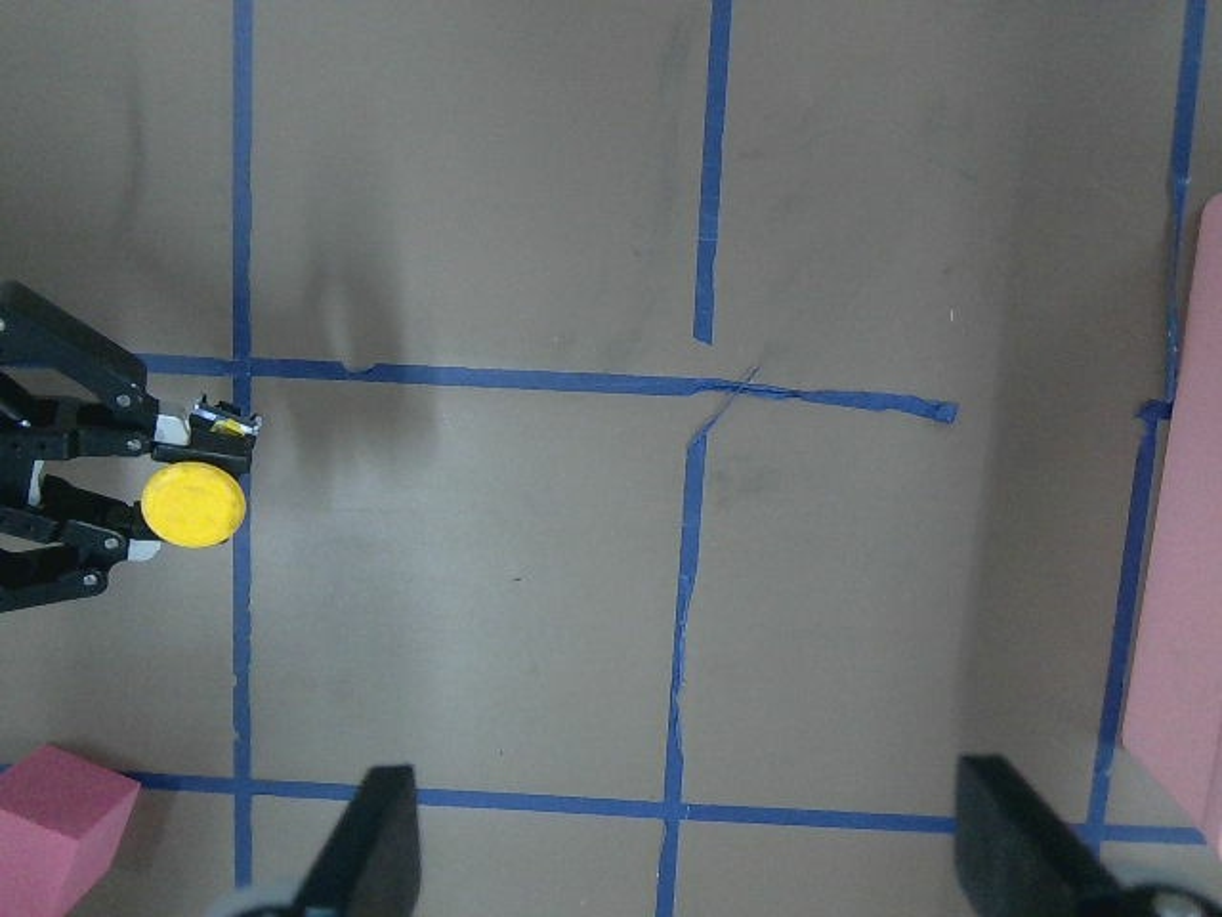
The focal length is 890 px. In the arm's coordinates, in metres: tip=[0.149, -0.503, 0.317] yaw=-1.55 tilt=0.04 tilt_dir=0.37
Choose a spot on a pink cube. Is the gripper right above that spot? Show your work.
Pink cube: pixel (65, 807)
Spot straight below the gripper: (651, 529)
Gap right in the image ≈ -0.311 m
Gap up in the image ≈ -0.138 m
Image right, in the arm's axes = (cos(yaw), sin(yaw)) = (cos(-1.55), sin(-1.55)) = (0.021, -1.000)
Image up, in the arm's axes = (-sin(yaw), cos(yaw)) = (1.000, 0.021)
Move = gap right * image right + gap up * image up = -0.311 * (0.021, -1.000) + (-0.138) * (1.000, 0.021) = (-0.145, 0.308) m
New position = tip + move = (0.149, -0.503) + (-0.145, 0.308) = (0.004, -0.195) m
Distance to move = sqrt((-0.145)^2 + 0.308^2) = 0.340 m
Lined up (within 0.02 m)? 0.340 >= 0.02, so no
